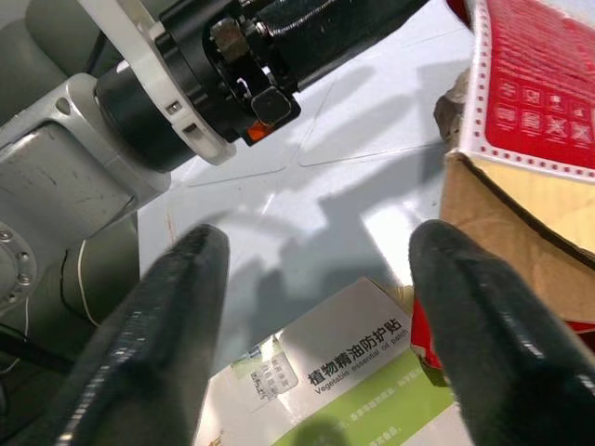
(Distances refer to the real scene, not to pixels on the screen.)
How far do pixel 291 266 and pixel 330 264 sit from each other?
2.2 centimetres

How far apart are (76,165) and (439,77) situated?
0.204 meters

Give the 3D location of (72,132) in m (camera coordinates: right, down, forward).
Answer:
(-0.077, -0.030, 0.132)

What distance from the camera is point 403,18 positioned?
0.128 meters

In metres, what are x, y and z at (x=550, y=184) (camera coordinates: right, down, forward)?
(0.077, -0.011, 0.114)

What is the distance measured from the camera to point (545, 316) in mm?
60

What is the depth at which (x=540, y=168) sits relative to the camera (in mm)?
115

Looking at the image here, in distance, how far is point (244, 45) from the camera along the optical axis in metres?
0.122

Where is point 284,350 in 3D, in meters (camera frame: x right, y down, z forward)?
(-0.004, 0.049, 0.140)

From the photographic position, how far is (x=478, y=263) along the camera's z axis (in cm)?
7.2

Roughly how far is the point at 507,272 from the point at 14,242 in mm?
160

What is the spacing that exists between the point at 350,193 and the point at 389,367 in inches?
4.32

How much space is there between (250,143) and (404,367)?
9.9 cm

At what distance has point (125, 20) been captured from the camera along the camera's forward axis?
118mm

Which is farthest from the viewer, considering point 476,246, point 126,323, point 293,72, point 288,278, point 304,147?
point 304,147

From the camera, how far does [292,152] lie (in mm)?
260

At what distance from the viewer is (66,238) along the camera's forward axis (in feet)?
0.485

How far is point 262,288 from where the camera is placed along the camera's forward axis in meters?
0.197

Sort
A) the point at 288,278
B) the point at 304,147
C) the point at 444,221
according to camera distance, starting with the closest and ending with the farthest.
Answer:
1. the point at 444,221
2. the point at 288,278
3. the point at 304,147

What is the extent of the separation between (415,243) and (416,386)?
4.0 cm

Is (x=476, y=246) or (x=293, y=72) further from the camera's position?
(x=293, y=72)

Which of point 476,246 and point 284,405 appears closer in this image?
point 476,246

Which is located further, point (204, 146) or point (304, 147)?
point (304, 147)
